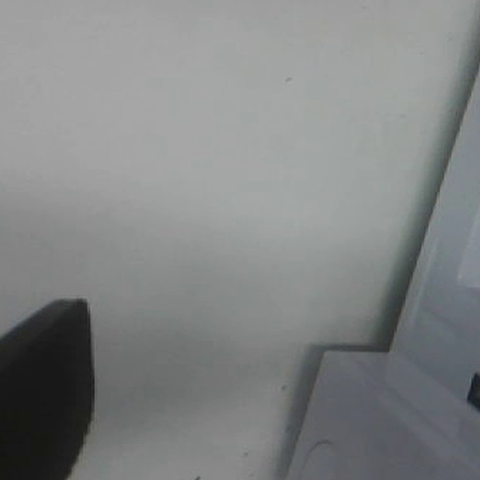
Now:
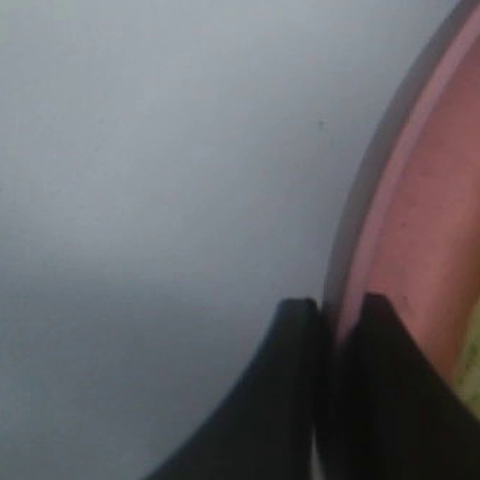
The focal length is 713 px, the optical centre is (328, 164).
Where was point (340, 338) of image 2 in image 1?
on the gripper
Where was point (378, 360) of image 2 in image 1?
on the gripper
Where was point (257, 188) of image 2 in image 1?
out of view
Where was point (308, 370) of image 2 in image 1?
on the gripper
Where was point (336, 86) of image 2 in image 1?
out of view
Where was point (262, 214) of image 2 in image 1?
out of view
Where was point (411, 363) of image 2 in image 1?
on the gripper
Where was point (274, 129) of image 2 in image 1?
out of view
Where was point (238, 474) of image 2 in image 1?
on the gripper
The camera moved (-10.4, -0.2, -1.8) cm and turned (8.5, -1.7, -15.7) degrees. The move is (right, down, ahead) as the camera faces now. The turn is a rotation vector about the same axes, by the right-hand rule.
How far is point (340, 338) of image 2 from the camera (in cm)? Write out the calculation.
Match in image 1: it moves with the camera, so can't triangulate
Depth by eye ~ 10.5 cm
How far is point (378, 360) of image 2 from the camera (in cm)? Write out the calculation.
Match in image 1: it moves with the camera, so can't triangulate
Depth by eye ~ 9.3 cm
